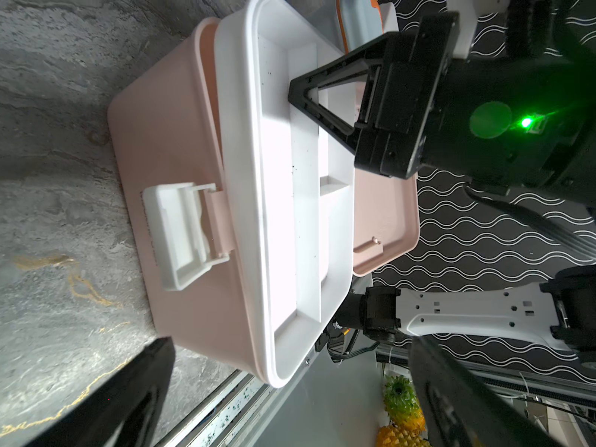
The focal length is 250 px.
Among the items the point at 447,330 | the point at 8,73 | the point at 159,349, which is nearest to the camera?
the point at 159,349

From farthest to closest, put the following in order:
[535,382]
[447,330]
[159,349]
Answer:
[535,382] > [447,330] > [159,349]

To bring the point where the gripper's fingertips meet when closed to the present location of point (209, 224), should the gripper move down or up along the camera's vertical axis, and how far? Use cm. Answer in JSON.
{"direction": "up", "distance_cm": 4.6}

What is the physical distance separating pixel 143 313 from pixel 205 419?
0.136 meters

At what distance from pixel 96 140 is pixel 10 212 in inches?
2.76

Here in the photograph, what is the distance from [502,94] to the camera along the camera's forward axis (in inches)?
4.68

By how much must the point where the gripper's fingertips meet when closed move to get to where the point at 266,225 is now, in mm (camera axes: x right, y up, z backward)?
(-16, 45, -36)

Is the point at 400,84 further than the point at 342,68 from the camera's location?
No

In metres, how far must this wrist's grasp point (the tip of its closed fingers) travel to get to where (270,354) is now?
0.071

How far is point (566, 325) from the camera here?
30.7cm

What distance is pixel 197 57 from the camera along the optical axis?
12.2cm

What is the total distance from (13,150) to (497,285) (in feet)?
2.783

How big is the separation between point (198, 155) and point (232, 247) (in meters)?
0.052

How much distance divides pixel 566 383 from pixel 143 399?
86.5 centimetres

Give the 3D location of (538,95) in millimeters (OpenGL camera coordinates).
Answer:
(111, 55, -114)

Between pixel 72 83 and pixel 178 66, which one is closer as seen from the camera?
pixel 178 66

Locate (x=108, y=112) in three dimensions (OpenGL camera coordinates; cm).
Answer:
(-14.8, 8.2, -19.0)

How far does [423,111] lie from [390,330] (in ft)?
1.342

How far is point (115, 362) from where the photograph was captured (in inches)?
7.85

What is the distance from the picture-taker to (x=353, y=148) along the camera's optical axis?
16.9 cm

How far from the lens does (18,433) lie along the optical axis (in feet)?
0.508

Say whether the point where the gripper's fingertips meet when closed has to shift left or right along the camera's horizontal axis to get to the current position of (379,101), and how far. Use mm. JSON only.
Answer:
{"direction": "right", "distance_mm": 46}

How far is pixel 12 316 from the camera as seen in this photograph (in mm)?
153

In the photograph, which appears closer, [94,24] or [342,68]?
[342,68]

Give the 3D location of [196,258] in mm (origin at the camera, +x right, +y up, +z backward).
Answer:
(-51, -16, -126)

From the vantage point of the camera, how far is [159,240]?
0.112m

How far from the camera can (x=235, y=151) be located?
0.417 ft
